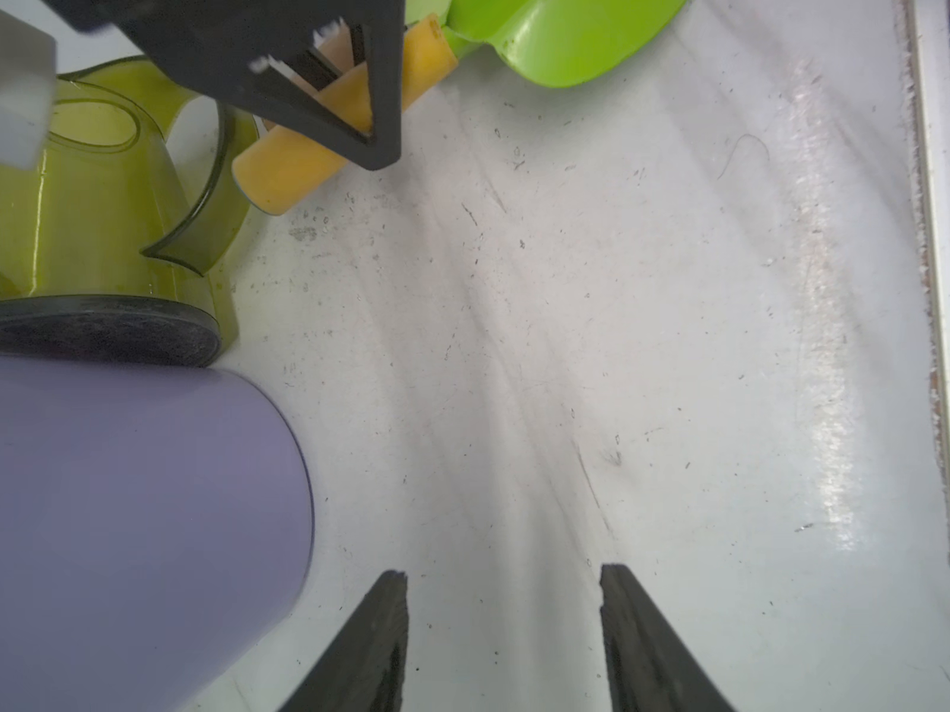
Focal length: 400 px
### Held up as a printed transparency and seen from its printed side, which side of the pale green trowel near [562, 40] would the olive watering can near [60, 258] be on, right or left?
left

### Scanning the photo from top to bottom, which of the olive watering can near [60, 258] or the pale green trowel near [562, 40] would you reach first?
the pale green trowel

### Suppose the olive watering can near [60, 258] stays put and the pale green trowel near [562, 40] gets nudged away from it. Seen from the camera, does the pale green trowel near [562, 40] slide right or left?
right

